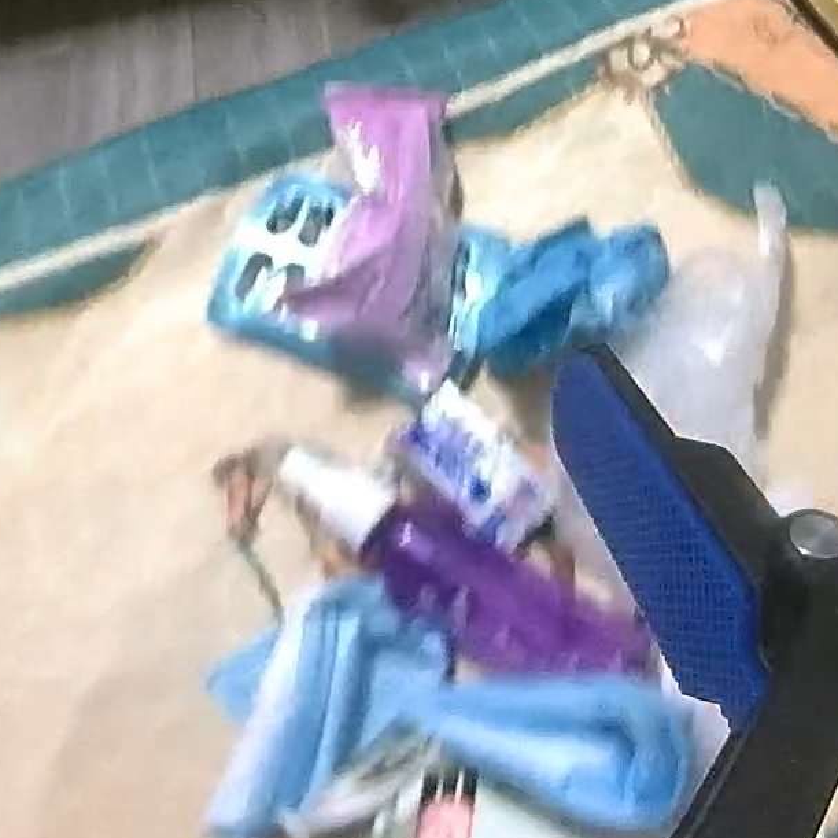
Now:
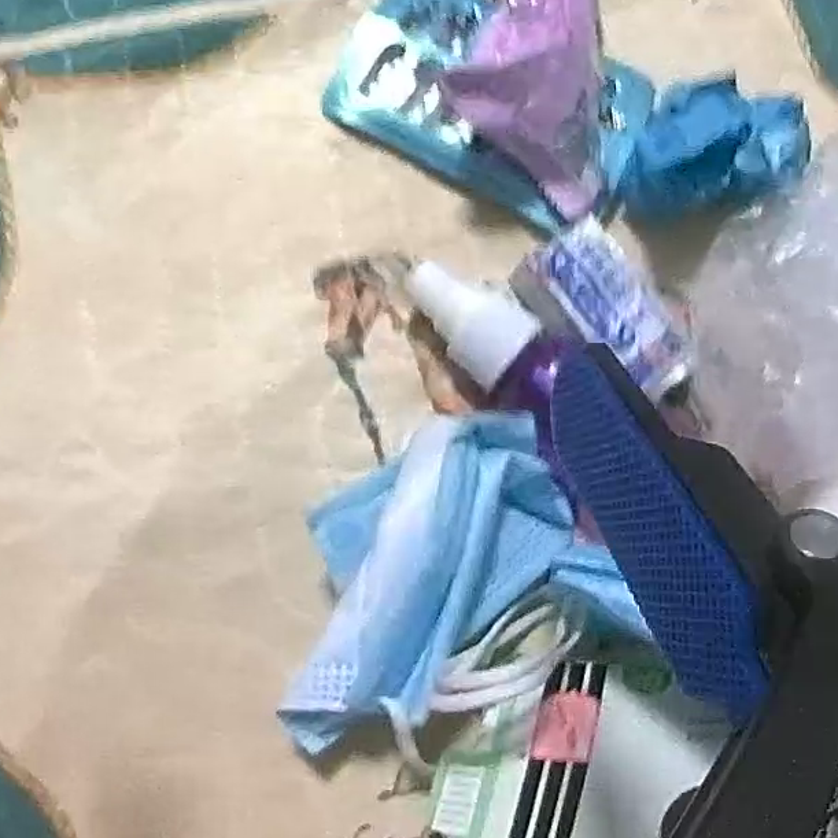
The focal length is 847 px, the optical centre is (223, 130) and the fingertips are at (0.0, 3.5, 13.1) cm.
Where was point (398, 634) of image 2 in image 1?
[283, 764]
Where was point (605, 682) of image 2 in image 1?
[477, 789]
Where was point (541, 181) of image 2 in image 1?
[396, 362]
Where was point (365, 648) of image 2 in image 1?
[257, 776]
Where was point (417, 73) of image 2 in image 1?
[285, 274]
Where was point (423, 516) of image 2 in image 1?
[293, 672]
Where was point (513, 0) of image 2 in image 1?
[366, 189]
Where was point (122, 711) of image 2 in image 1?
[98, 833]
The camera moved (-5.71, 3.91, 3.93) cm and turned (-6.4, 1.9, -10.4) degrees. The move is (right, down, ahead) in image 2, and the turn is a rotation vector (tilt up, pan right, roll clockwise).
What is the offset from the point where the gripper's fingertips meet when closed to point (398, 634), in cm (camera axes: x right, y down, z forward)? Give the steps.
In image 1: (283, 764)
Lens distortion: too large to triangulate
Depth ~ 15.7 cm
Right of the camera ~ 3.8 cm
Down from the camera ~ 10.9 cm
From the fingertips = (right, down, depth) - fingertips = (3.8, 10.9, 15.7) - (0.0, 3.5, 13.1) = (3.8, 7.4, 2.6) cm
Between the fingers? no
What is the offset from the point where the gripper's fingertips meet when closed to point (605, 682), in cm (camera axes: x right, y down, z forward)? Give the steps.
In image 1: (477, 789)
Lens distortion: too large to triangulate
Depth ~ 15.0 cm
Right of the camera ~ 8.8 cm
Down from the camera ~ 12.8 cm
From the fingertips = (right, down, depth) - fingertips = (8.8, 12.8, 15.0) - (0.0, 3.5, 13.1) = (8.8, 9.3, 1.9) cm
Between the fingers? no
